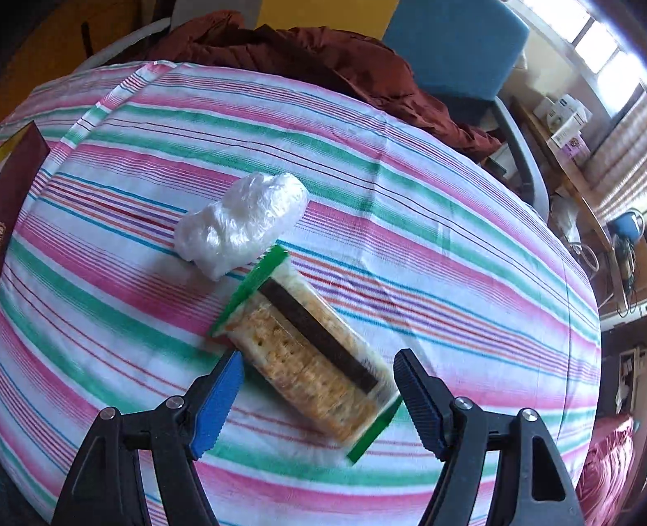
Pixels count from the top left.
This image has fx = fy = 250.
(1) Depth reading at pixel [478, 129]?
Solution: About 35.7 centimeters
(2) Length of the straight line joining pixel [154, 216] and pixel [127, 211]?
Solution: About 2.6 centimeters
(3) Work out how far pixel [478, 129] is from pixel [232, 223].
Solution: About 47.2 centimeters
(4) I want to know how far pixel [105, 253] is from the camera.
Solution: About 12.2 centimeters
